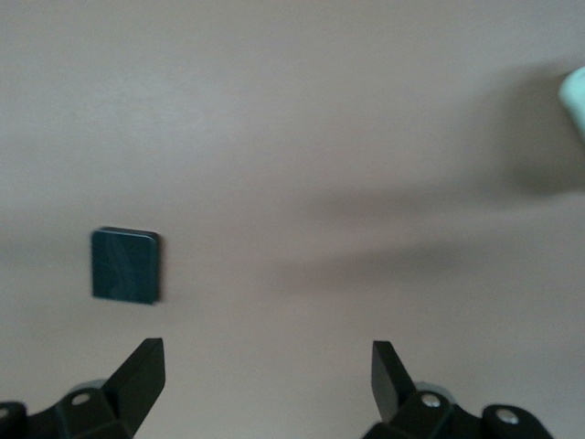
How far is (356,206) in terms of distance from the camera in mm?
387

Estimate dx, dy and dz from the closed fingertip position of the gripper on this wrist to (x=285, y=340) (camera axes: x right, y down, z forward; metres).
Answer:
(0.000, 0.083, 0.258)

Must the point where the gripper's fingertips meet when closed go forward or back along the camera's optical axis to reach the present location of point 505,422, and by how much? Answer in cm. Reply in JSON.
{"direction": "back", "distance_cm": 7.1}

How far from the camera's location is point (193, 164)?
38.4cm

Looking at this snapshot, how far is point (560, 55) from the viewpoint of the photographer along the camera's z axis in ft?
1.14

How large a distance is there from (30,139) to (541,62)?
0.54 meters

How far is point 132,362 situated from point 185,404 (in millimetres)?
375

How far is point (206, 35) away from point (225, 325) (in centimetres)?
31.9

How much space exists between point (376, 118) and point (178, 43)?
0.711 ft

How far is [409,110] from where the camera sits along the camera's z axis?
0.36 m

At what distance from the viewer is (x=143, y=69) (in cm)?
36.5

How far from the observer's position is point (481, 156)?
0.37 metres

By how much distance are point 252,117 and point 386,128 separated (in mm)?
140

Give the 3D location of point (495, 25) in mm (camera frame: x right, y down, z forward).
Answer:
(198, -193, 345)

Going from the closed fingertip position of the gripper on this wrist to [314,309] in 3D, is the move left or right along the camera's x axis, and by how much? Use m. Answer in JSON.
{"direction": "right", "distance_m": 0.034}

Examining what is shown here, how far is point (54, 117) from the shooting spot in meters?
0.38

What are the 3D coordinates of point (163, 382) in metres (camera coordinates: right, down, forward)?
(-0.056, 0.069, 0.149)

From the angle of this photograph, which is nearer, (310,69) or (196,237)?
(310,69)

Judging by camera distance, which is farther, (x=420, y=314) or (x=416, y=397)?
(x=420, y=314)

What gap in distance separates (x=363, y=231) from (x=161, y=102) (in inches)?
10.12

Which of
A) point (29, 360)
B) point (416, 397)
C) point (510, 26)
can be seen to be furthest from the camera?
point (29, 360)

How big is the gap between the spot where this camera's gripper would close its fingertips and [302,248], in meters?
0.24

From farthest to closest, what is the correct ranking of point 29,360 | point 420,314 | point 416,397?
point 29,360
point 420,314
point 416,397

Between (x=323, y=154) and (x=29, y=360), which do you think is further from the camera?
(x=29, y=360)

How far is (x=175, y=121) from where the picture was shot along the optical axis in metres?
0.38

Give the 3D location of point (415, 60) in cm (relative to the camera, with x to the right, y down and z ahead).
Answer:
(12.2, -16.1, 35.4)

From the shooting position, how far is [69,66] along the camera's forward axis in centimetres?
36.7
